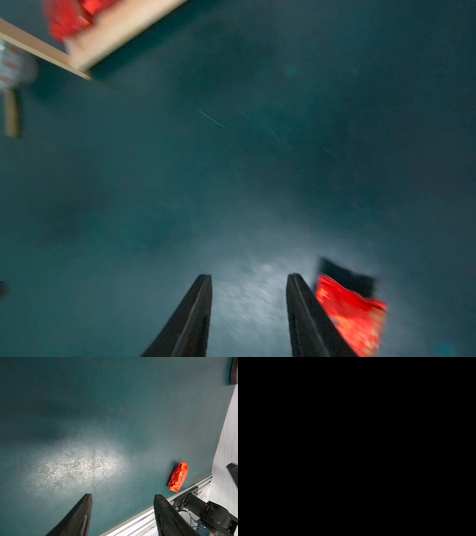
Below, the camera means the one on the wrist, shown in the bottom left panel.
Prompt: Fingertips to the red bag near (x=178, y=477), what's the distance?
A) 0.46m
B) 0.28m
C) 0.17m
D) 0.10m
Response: B)

